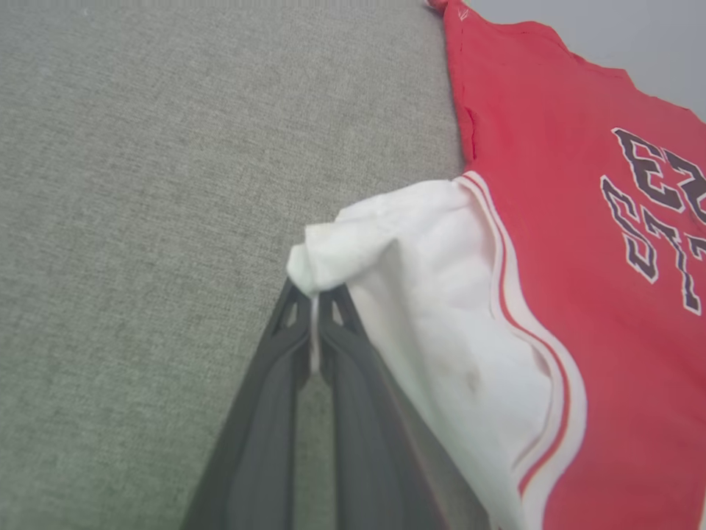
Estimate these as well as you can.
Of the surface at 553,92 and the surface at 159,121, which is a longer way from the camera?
the surface at 553,92
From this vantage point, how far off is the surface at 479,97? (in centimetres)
23.3 cm
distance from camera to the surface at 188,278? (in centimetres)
12.6 cm
